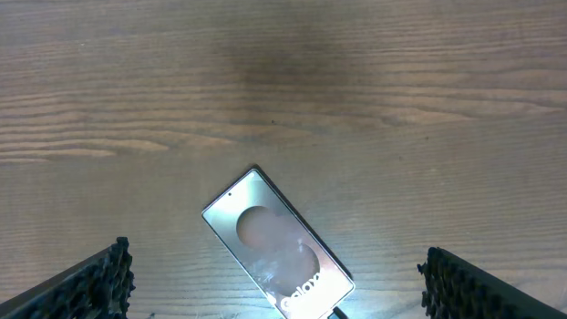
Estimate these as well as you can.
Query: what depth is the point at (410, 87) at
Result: approximately 33.7 cm
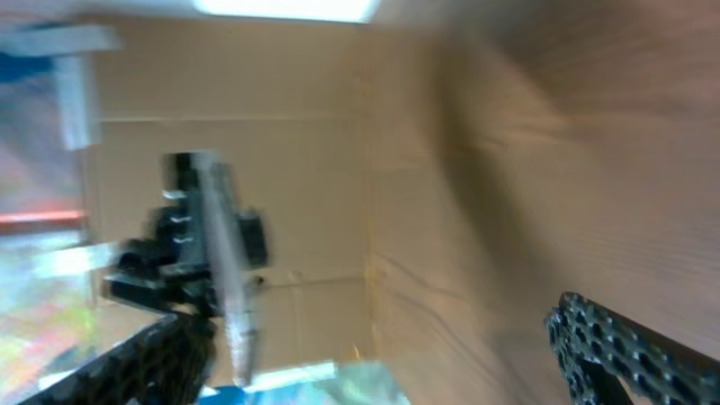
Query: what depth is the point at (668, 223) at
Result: approximately 22.0 cm
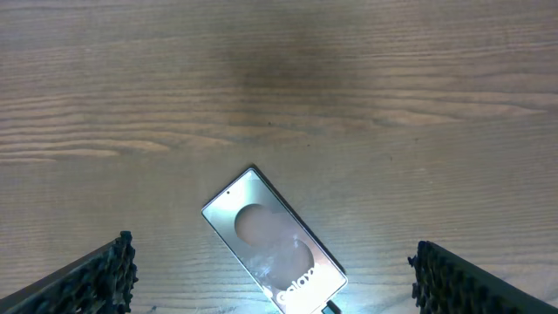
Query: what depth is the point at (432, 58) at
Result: approximately 34.5 cm
